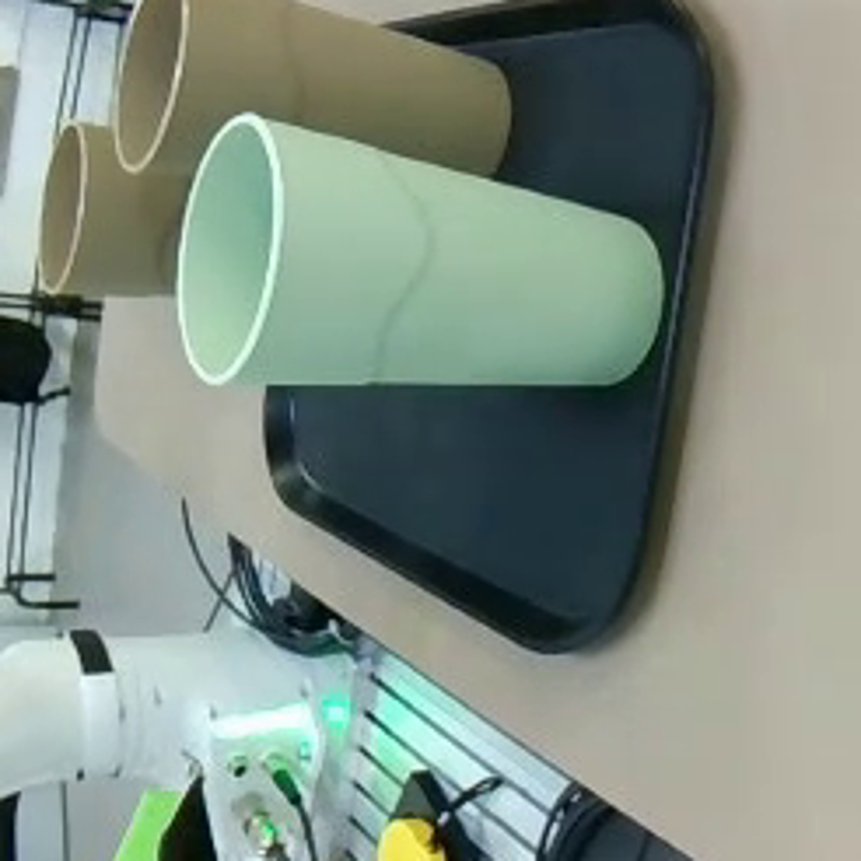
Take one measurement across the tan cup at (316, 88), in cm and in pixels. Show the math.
Physical span: about 17.3 cm
Opposite edges: (120, 64), (509, 113)
Span in pixels = sqrt((509 - 120)^2 + (113 - 64)^2) = 392 px
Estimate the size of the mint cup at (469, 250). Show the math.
Physical span: about 17.0 cm
Opposite edges: (183, 250), (656, 250)
Span in pixels = 656 - 183 = 473 px
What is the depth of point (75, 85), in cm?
401.7
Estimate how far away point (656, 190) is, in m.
0.469
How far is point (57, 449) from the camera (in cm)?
423.3
